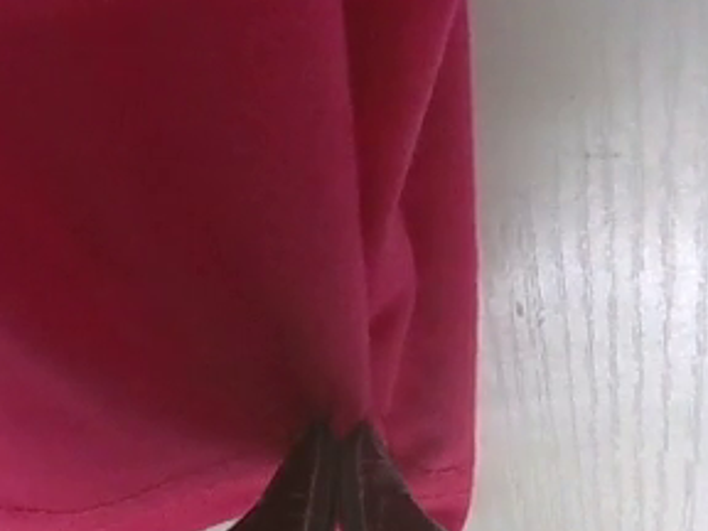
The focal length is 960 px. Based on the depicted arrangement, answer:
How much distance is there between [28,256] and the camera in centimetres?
13.3

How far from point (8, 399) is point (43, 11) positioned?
6.3 centimetres

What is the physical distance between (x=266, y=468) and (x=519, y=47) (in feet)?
0.257

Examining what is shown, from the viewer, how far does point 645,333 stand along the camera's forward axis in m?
0.138

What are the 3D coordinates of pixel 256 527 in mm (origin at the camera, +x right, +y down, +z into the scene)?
(-10, 27, 100)

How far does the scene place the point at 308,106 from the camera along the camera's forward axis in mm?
115

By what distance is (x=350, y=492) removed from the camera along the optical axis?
0.112 meters

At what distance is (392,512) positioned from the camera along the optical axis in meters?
0.104

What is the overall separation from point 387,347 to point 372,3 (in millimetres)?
49

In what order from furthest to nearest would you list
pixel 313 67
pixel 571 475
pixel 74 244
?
pixel 571 475 > pixel 74 244 > pixel 313 67

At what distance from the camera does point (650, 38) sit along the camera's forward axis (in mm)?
113

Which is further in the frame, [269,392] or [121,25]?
[269,392]

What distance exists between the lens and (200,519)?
0.164 meters

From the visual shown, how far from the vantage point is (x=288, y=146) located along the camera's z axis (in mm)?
118

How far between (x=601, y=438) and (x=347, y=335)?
4.9 cm

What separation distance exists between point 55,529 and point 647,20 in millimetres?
126

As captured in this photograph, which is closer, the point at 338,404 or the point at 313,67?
the point at 313,67

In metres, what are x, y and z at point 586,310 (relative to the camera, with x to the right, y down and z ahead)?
(0.033, 0.006, 0.137)

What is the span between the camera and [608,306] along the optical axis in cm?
13.6

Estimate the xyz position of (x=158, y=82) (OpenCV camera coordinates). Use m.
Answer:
(-0.024, -0.022, 0.117)

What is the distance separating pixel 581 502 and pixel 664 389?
0.029 m

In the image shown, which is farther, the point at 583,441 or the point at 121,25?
the point at 583,441

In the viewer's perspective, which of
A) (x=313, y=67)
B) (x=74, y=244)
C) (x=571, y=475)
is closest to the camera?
(x=313, y=67)
